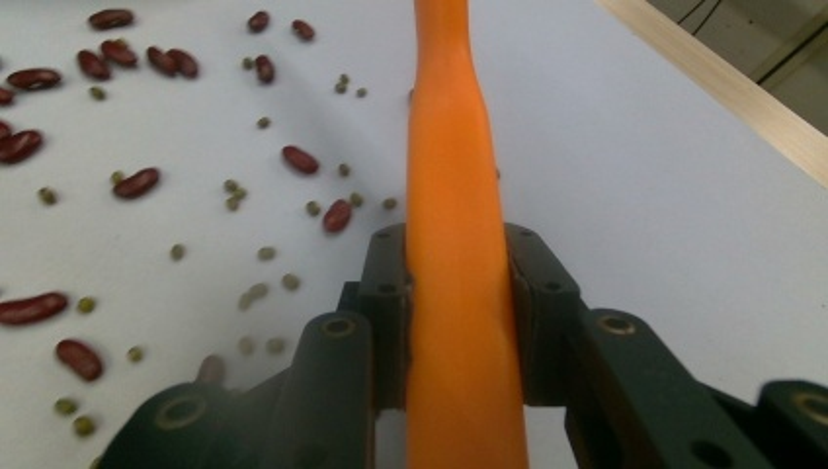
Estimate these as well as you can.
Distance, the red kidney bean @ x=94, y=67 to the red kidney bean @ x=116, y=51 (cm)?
around 1.1 centimetres
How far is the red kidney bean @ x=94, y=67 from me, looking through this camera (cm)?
around 16.8 centimetres
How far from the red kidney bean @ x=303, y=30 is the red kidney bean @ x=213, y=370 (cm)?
around 16.2 centimetres
